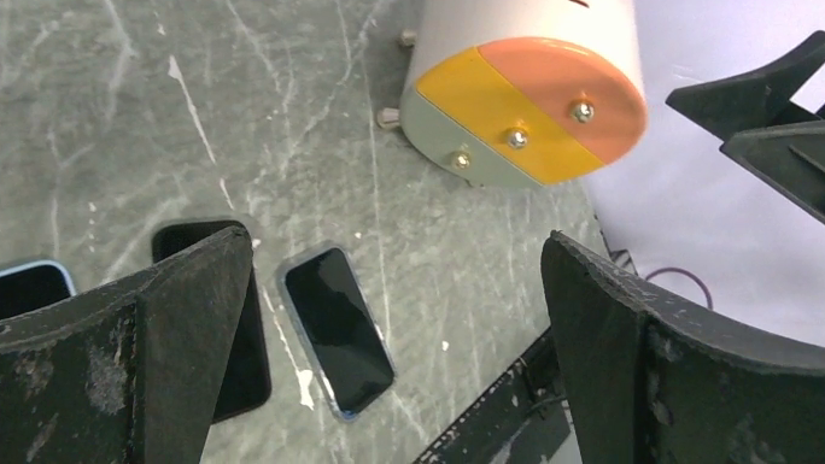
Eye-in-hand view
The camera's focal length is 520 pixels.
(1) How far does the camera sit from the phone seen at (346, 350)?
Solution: Somewhere near 476 mm.
